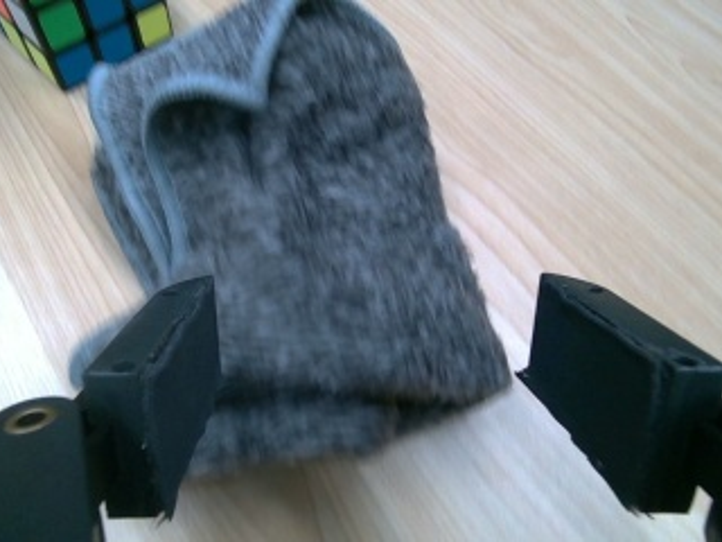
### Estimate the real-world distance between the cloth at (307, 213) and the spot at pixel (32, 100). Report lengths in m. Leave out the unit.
0.13

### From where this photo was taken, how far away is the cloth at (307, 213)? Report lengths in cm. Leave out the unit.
16

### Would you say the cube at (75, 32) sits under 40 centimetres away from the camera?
Yes.

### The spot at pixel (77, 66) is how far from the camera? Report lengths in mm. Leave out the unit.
193

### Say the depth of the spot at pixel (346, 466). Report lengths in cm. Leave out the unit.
15

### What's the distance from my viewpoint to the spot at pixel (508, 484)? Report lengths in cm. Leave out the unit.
16

